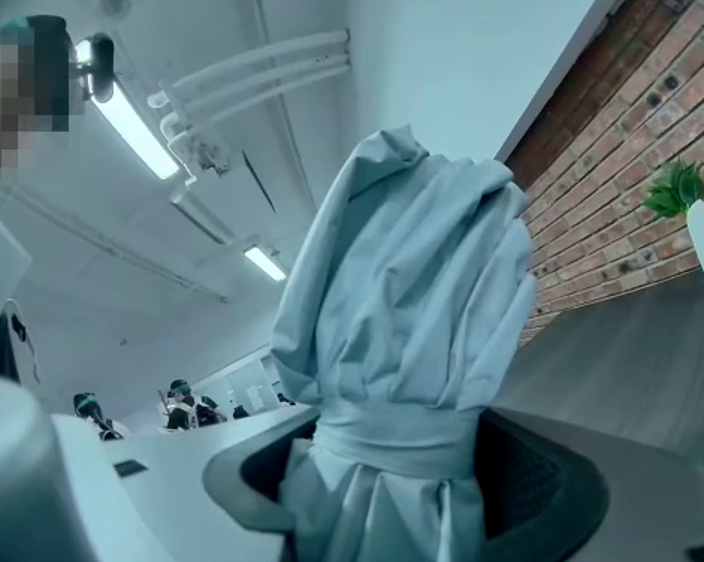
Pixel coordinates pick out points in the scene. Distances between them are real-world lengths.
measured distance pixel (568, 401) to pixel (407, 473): 50.0 centimetres
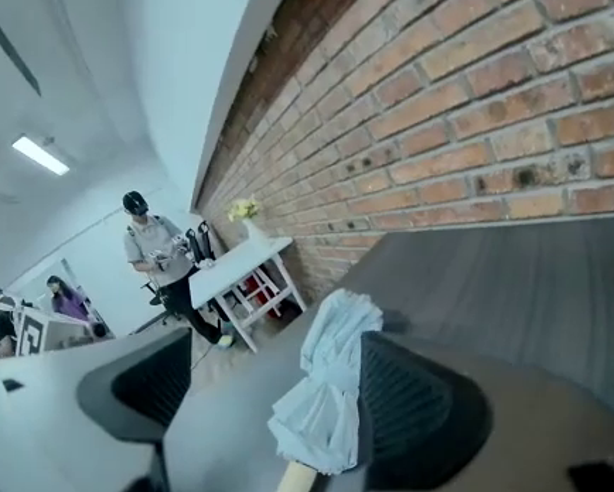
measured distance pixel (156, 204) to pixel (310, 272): 367.4 centimetres
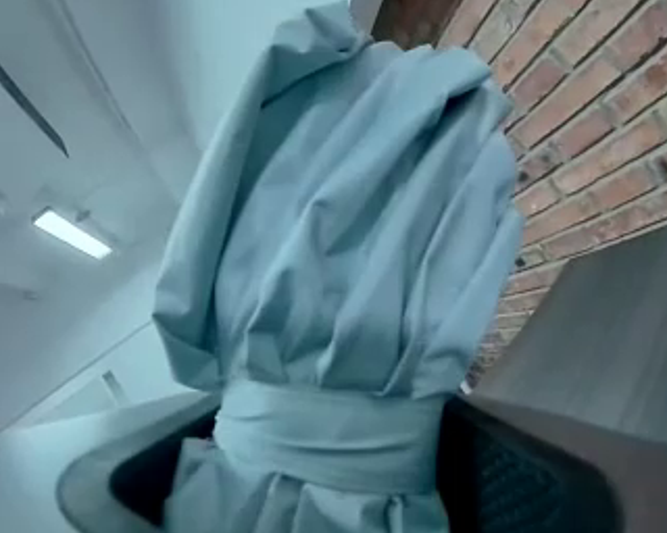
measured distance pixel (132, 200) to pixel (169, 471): 419.4 centimetres
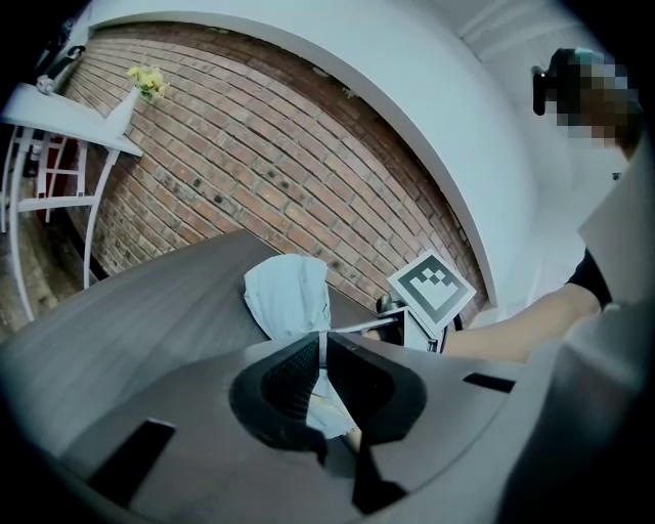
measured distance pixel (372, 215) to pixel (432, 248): 41.7 centimetres
